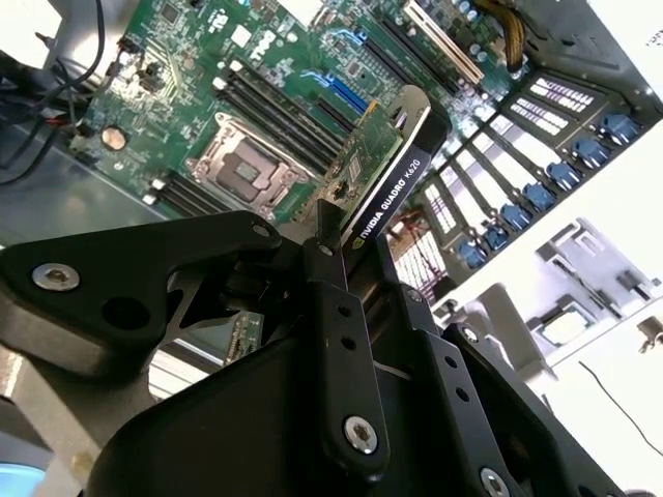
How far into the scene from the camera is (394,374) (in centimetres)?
8.6

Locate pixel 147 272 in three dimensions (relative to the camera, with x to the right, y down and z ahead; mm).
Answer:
(-35, 5, 78)

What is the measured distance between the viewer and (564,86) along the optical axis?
1.000ft

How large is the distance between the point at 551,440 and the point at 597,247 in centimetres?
43.4

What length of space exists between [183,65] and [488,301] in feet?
1.329

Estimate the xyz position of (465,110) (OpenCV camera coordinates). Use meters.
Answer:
(0.121, -0.123, 0.365)

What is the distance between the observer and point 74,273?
0.225 feet

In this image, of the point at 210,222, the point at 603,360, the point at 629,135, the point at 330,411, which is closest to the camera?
the point at 330,411

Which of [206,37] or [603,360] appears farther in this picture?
[603,360]

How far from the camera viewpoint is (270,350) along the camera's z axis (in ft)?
0.265

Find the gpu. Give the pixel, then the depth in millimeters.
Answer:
(400, 176), 129 millimeters

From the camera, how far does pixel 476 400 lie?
78mm

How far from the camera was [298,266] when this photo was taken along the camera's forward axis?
11.3 centimetres

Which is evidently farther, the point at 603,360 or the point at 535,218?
the point at 603,360

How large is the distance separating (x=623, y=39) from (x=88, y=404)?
0.884 ft

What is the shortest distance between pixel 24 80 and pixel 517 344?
51.8cm

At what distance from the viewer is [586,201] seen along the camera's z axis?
249 millimetres

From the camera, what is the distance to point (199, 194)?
0.405m
